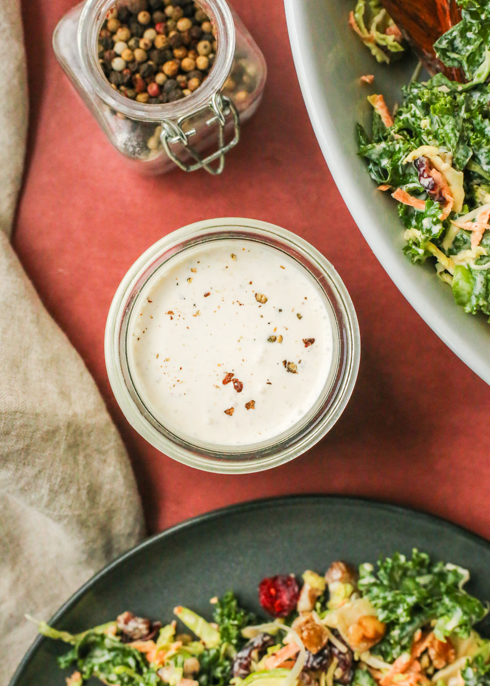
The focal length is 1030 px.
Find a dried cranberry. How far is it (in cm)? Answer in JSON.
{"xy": [249, 653], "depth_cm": 37.7}
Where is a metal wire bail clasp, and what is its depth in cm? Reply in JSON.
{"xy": [184, 136], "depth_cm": 35.2}
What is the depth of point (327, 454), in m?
0.39
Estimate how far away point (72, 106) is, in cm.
38.8
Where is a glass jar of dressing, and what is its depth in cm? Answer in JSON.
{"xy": [232, 346], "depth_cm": 35.8}
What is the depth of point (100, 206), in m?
0.39
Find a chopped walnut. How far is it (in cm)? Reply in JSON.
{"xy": [434, 649], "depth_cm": 37.3}
